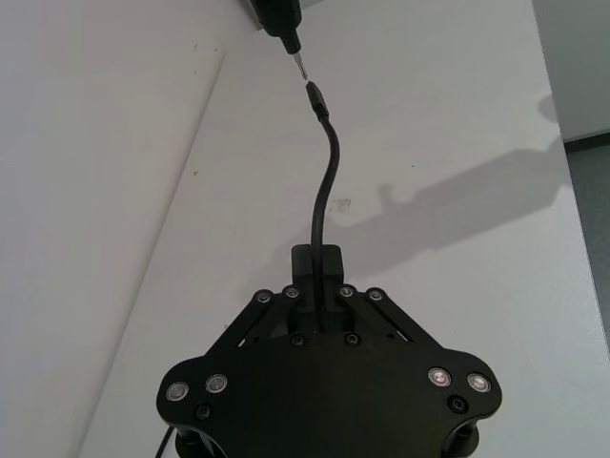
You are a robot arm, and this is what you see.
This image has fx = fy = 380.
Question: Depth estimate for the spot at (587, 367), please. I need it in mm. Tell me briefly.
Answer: Close to 273 mm.

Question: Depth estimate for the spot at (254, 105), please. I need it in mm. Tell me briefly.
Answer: Close to 737 mm.

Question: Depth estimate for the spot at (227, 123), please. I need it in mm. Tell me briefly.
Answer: Close to 736 mm.

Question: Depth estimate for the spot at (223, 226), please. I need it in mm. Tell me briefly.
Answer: Close to 553 mm.

